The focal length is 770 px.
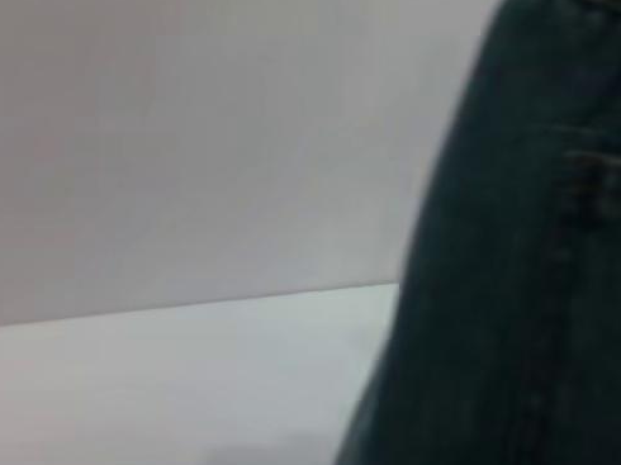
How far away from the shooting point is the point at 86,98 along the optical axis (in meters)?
0.36

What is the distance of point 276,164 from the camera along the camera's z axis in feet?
1.50

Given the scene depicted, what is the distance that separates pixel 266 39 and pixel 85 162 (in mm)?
115

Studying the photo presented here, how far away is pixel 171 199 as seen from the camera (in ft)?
1.38

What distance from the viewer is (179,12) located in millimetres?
376

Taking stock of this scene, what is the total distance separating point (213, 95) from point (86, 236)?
98 millimetres

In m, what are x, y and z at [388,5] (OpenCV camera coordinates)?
(0.045, -0.131, 0.454)

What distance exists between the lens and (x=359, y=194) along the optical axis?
20.11 inches

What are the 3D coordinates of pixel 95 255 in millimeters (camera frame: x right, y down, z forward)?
(-112, 12, 403)

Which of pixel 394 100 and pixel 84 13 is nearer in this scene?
pixel 84 13

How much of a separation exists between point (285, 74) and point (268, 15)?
0.04 m

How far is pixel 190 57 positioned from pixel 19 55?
0.276 feet

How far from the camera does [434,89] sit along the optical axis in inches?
20.08

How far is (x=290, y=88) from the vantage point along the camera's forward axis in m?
0.44

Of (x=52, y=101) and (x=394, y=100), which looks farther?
(x=394, y=100)

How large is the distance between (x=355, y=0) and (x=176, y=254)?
17.4 cm

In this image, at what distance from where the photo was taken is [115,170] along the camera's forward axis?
1.279 ft

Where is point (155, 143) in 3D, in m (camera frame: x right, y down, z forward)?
(-0.079, -0.045, 0.398)

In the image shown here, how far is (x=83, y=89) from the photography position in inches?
14.22

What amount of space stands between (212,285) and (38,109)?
153 millimetres
